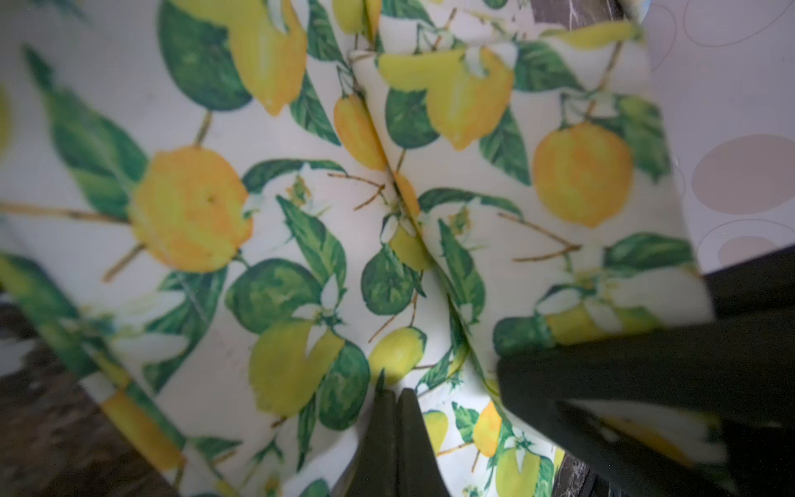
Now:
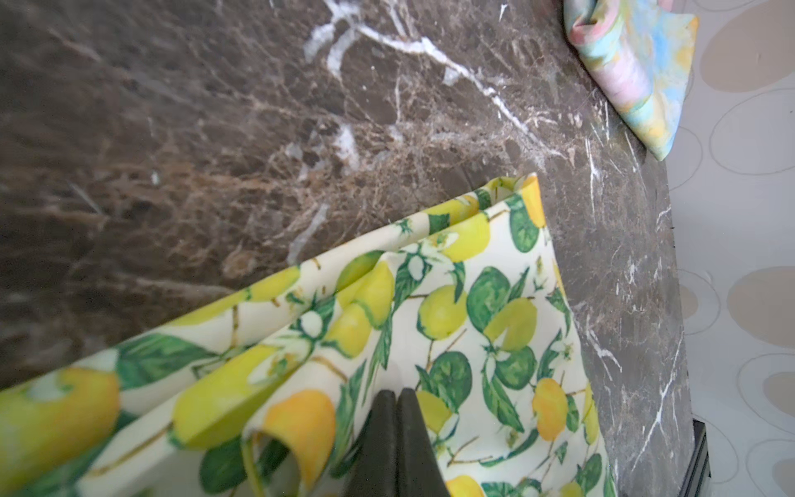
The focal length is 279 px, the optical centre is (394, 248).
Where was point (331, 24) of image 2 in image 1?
out of view
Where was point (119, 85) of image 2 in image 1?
out of view
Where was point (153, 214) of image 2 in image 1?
out of view
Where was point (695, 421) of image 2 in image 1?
hidden
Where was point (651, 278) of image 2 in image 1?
hidden
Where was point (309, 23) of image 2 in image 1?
out of view
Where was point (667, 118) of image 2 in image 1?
out of view
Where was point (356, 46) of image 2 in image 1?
out of view
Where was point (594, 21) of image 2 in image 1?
out of view
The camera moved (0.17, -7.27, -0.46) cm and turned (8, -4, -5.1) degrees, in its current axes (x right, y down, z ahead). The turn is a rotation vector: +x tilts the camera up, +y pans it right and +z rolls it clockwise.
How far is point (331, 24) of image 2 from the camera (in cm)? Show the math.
Same point in image 1: out of view, so can't triangulate
Estimated depth ≈ 10.3 cm
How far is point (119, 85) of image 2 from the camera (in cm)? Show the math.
Same point in image 1: out of view, so can't triangulate
Estimated depth ≈ 6.8 cm
